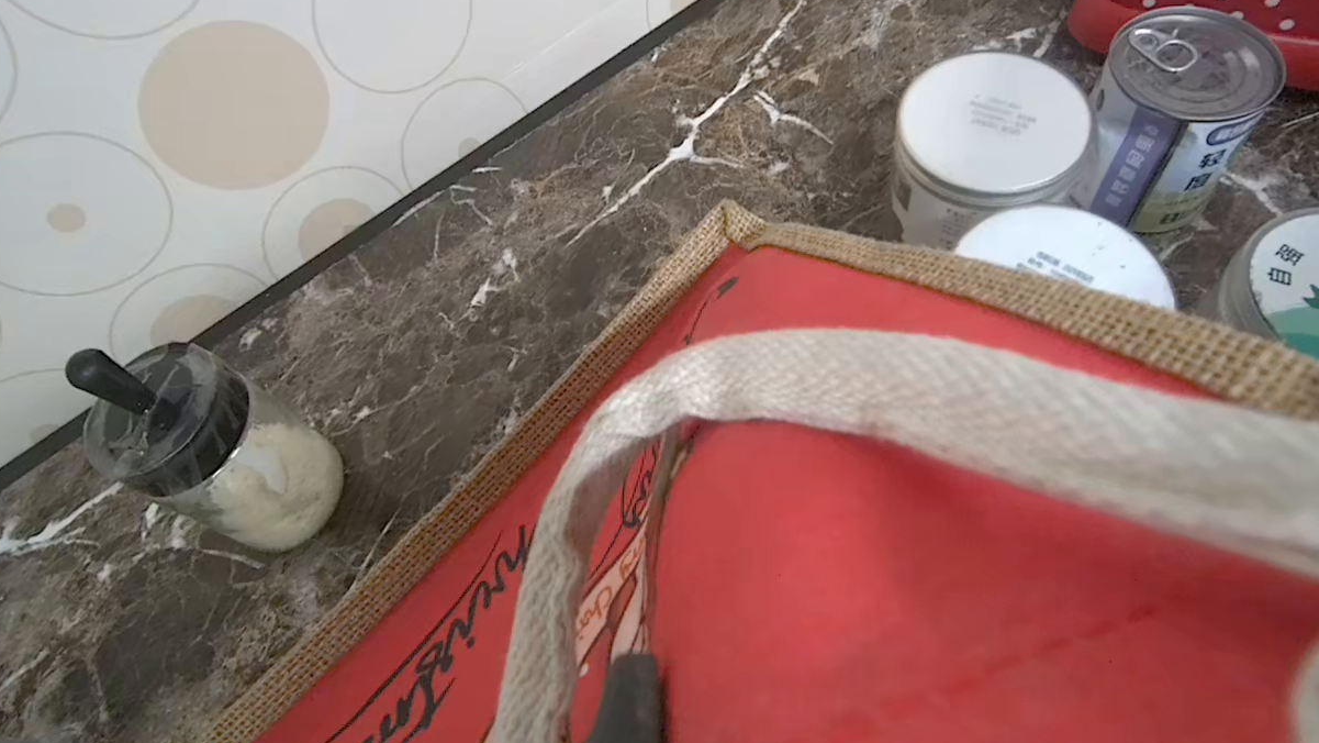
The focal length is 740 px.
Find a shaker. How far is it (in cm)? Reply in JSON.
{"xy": [189, 432], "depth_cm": 32.0}
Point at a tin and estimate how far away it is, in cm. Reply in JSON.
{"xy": [1192, 75], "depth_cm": 36.0}
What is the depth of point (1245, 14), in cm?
41.3
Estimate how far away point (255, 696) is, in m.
0.339
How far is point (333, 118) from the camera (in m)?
0.494
